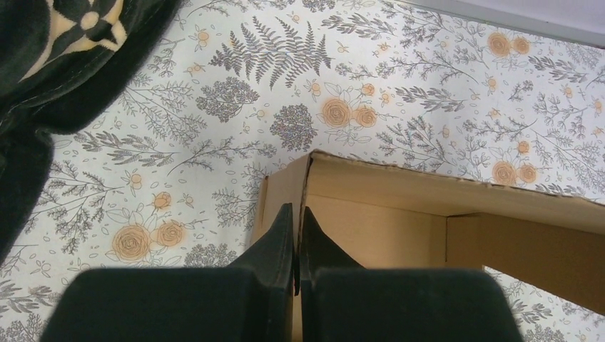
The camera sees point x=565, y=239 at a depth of 22.8 centimeters.
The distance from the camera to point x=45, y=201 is 32.8 centimeters.
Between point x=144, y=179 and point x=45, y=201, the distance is 10.2 centimeters.
